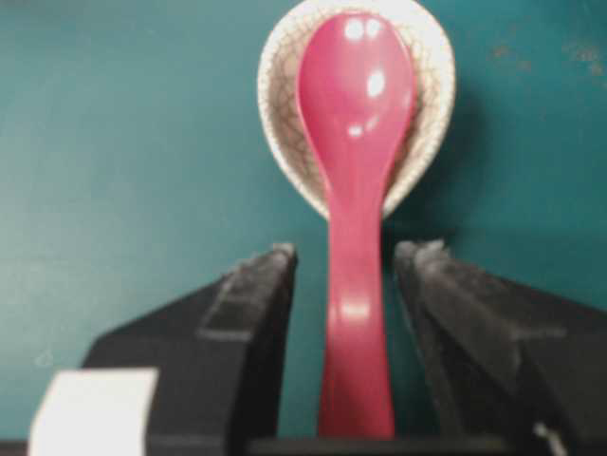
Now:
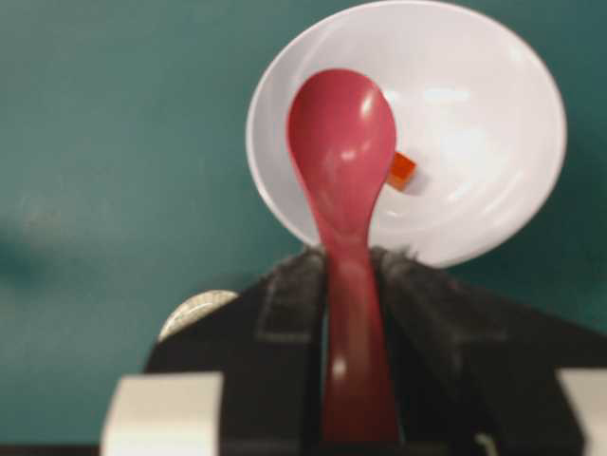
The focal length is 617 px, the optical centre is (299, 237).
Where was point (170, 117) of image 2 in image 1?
out of view
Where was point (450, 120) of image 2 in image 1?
out of view
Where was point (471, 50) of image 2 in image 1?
out of view
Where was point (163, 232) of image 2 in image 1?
out of view
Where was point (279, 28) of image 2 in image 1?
out of view
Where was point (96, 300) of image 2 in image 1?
[162, 36]
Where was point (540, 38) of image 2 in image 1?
out of view
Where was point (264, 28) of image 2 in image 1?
out of view
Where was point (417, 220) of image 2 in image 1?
out of view
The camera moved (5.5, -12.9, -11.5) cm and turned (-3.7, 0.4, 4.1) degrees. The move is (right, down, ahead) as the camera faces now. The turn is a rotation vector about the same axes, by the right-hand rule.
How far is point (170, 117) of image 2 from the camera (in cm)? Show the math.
Match in image 1: out of view, so can't triangulate
Depth ≈ 39.7 cm
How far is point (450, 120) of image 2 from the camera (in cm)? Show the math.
Match in image 1: out of view, so can't triangulate
Depth ≈ 35.7 cm
